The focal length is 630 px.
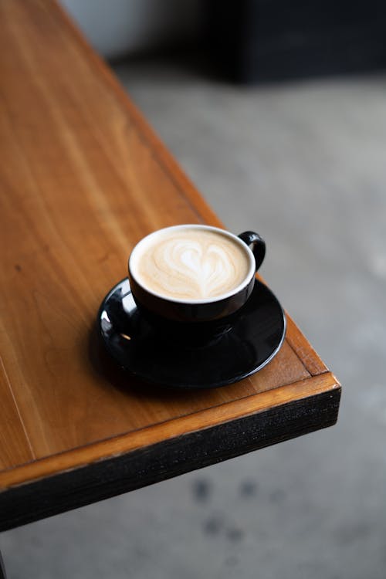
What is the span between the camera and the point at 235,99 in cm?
233

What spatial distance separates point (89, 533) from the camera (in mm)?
1036

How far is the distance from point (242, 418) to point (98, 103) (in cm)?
70

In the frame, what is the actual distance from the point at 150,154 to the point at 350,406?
66 cm

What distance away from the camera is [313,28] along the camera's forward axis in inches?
90.5

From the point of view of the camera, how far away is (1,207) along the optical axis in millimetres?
825

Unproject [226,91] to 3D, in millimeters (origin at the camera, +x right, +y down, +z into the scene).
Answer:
(127, -748, 2371)

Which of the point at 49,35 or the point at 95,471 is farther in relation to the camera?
the point at 49,35

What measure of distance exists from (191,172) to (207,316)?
4.82ft

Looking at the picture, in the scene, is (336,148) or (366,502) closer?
(366,502)

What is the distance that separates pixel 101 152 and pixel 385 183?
120cm

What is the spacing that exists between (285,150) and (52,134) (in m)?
1.21

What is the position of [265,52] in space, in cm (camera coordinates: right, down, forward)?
(27, -88, 231)

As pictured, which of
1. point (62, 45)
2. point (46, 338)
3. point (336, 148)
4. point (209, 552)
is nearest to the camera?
point (46, 338)

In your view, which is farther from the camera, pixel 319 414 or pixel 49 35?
pixel 49 35

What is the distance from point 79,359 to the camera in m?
0.61

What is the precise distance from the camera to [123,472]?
0.53 m

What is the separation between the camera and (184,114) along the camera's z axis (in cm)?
224

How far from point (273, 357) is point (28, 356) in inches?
9.4

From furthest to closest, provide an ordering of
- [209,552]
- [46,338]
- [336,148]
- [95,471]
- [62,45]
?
1. [336,148]
2. [62,45]
3. [209,552]
4. [46,338]
5. [95,471]

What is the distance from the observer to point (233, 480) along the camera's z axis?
3.67 ft

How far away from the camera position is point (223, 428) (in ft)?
1.81

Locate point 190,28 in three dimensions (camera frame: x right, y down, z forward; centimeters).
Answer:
(-1, -108, 260)
